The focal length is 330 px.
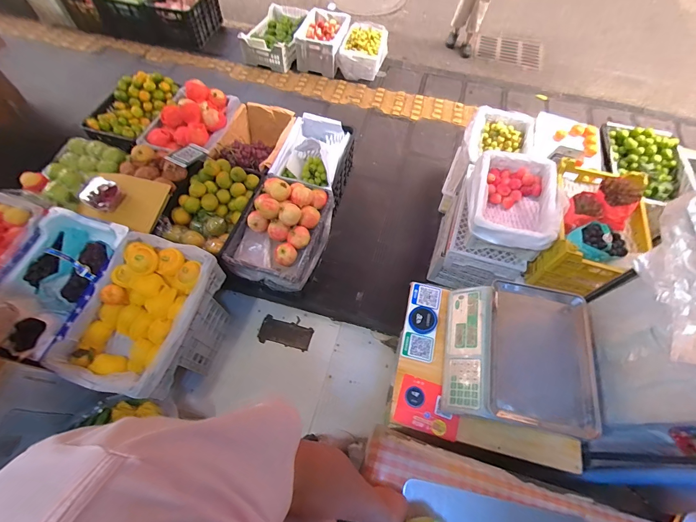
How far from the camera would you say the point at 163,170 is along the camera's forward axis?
1455 millimetres

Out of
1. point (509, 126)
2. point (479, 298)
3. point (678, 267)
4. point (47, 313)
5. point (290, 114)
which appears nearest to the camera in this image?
point (678, 267)

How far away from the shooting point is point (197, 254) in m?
1.206

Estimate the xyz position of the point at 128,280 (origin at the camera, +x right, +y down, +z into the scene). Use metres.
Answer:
(-0.779, 0.070, 1.169)

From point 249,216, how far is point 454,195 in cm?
105.0

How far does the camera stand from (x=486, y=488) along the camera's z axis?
62.5cm

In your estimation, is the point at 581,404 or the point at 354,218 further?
the point at 354,218

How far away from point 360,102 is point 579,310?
2066mm

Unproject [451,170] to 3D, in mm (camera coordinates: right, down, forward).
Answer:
(572, -500, 1832)

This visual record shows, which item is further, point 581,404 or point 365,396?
point 365,396

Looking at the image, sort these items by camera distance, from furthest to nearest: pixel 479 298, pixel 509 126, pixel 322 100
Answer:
pixel 322 100, pixel 509 126, pixel 479 298

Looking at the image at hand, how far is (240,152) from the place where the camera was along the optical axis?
1628 millimetres

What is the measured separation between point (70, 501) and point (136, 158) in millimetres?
1684

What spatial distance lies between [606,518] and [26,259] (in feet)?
6.423

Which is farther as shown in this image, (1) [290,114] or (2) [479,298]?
(1) [290,114]

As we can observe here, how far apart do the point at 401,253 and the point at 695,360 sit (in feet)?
4.161

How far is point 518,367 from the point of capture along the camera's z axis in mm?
768

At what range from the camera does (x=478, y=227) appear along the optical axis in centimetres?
118.8

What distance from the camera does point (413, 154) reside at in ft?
6.895

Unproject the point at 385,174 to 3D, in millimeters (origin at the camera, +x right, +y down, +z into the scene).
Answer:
(224, -526, 2001)

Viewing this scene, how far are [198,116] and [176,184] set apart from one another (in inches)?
17.22

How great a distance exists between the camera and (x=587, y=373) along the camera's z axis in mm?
757

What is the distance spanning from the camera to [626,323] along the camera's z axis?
30.45 inches
